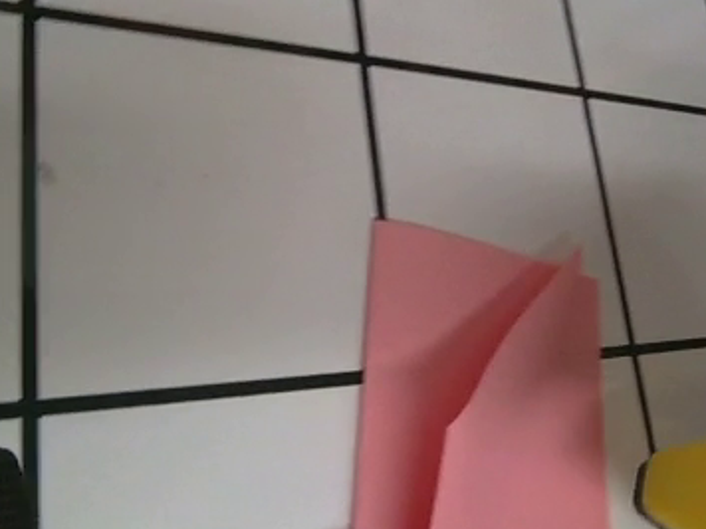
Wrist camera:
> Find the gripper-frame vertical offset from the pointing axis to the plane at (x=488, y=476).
4 inches down
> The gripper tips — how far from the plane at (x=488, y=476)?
6 inches
